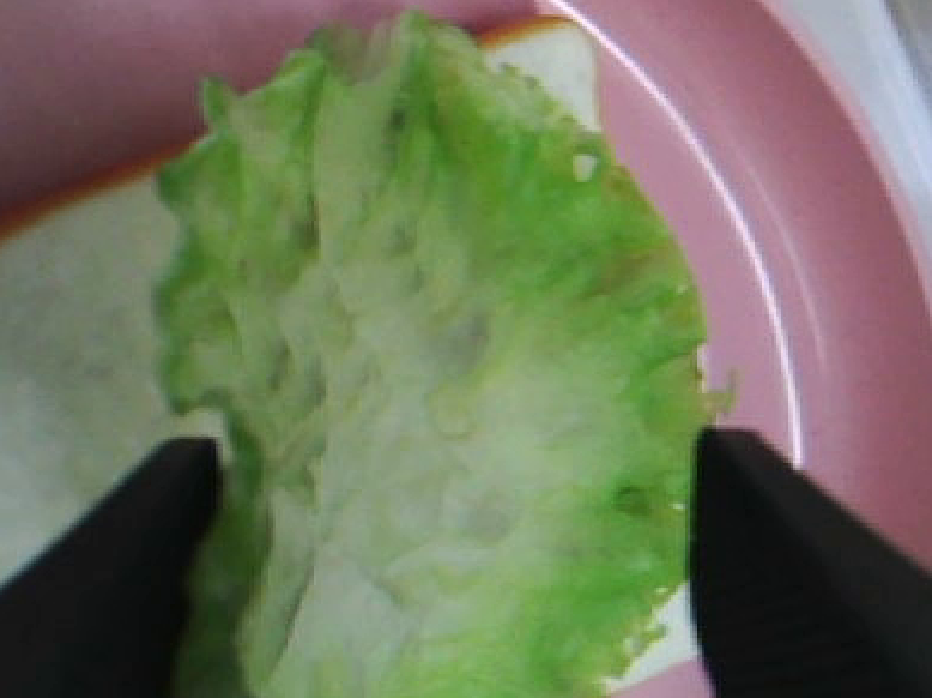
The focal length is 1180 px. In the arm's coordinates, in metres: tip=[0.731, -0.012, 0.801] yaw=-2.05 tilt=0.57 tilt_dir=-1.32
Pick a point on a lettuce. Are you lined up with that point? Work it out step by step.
Lettuce: at (434, 313)
Where the gripper would land: (263, 419)
Error right in the picture ~ 0.015 m
Error up in the picture ~ 0.018 m
Picture right, in the arm's axes = (cos(yaw), sin(yaw)) = (cos(-2.05), sin(-2.05)) = (-0.461, -0.887)
Picture up, in the arm's axes = (-sin(yaw), cos(yaw)) = (0.887, -0.461)
Move = error right * picture right + error up * picture up = 0.015 * (-0.461, -0.887) + 0.018 * (0.887, -0.461) = (0.009, -0.022) m
New position = tip + move = (0.731, -0.012) + (0.009, -0.022) = (0.740, -0.034) m
Distance to move = sqrt(0.009**2 + (-0.022)**2) = 0.024 m
Lined up (within 0.02 m)? 0.024 >= 0.02, so no
